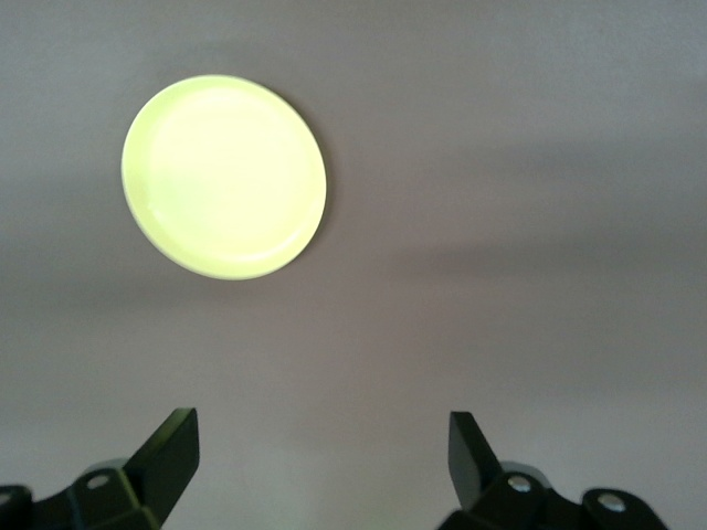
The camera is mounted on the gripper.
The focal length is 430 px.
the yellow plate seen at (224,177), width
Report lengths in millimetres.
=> 186
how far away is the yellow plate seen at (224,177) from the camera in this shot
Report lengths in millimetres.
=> 400
